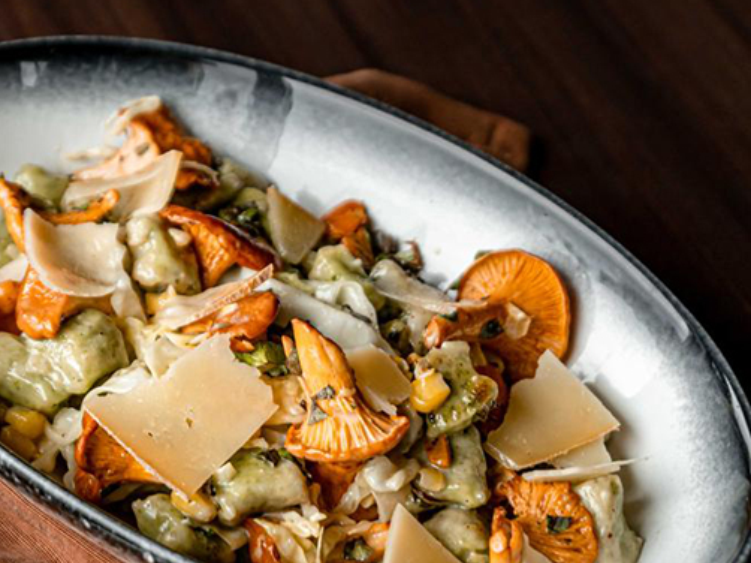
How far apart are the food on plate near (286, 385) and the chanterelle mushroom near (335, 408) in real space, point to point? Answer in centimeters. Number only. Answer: 2.3
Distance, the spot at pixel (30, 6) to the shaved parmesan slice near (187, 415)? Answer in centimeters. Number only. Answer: 24.2
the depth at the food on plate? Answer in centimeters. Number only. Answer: 62.0
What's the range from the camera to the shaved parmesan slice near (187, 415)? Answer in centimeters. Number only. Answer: 59.9
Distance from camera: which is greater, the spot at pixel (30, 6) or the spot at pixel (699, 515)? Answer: spot at pixel (30, 6)
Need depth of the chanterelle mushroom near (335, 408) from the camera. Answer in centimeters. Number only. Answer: 60.1
